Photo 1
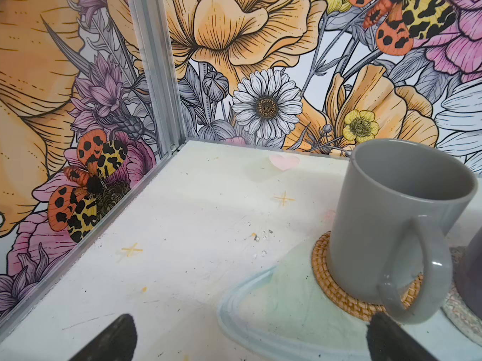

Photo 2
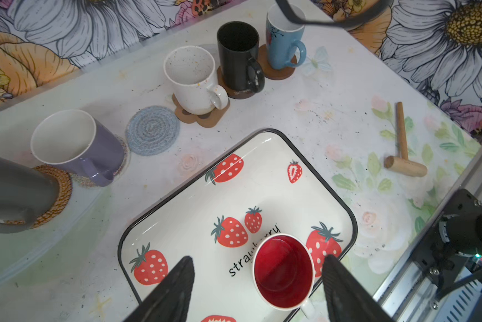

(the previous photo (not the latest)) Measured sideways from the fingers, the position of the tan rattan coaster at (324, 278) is 7.1 centimetres right.
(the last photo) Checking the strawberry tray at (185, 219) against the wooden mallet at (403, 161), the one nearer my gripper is the strawberry tray.
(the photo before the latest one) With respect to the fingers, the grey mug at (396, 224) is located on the right.
